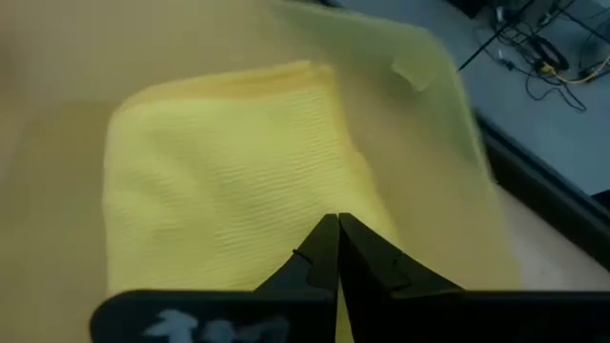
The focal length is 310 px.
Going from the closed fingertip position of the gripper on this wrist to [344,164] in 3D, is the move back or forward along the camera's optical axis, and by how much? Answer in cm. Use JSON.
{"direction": "forward", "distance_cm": 2.3}

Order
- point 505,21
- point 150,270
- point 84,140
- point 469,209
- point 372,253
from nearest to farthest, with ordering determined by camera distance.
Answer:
point 372,253, point 150,270, point 84,140, point 469,209, point 505,21

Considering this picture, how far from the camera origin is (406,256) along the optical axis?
0.072m

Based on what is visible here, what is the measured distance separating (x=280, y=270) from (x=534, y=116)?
204.9cm

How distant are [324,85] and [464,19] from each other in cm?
219.9

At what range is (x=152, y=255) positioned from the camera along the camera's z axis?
0.346 ft

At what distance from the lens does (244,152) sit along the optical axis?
122mm

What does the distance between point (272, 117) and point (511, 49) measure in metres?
2.267

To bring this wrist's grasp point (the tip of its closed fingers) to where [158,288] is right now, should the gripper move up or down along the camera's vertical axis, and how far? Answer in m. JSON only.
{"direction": "down", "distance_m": 0.021}

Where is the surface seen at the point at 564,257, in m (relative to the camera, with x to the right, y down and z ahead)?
(0.155, 0.051, 0.184)

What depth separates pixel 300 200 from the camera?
12.2 cm

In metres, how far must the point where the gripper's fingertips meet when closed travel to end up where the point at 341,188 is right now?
0.023

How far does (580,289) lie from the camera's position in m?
0.178

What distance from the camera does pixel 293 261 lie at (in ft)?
0.229

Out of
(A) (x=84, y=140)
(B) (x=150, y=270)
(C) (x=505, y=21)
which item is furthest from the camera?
(C) (x=505, y=21)

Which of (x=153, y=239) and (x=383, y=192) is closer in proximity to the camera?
(x=153, y=239)

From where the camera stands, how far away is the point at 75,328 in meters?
0.114

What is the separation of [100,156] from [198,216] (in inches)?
2.69

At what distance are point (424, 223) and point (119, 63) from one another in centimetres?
18.8

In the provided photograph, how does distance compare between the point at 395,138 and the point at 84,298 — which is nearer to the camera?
the point at 84,298

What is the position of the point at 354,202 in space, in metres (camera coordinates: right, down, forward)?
(0.020, 0.012, 0.128)

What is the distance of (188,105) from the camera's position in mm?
122

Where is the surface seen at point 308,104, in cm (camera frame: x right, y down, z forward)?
(0.1, -3.0, 13.6)

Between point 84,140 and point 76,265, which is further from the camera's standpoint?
point 84,140

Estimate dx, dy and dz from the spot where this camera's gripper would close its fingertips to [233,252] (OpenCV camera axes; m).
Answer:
(-0.038, 0.011, 0.005)

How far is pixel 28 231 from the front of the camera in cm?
12.3

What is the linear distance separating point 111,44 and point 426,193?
7.66 inches
